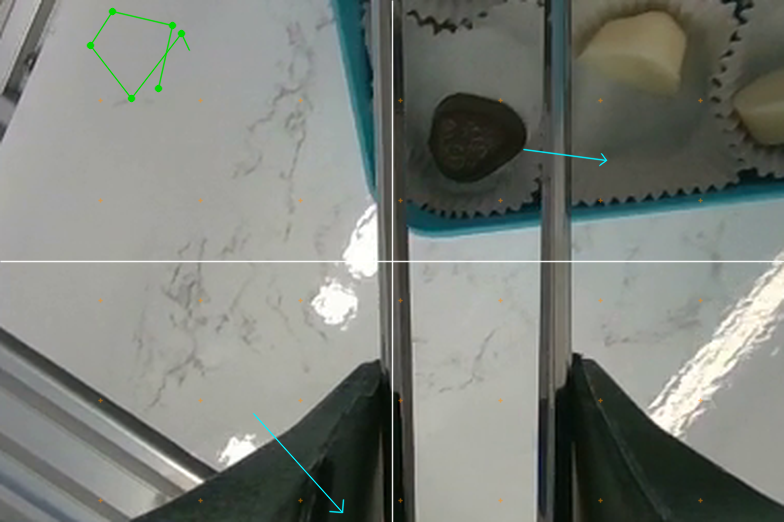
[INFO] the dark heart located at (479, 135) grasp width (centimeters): 3.2
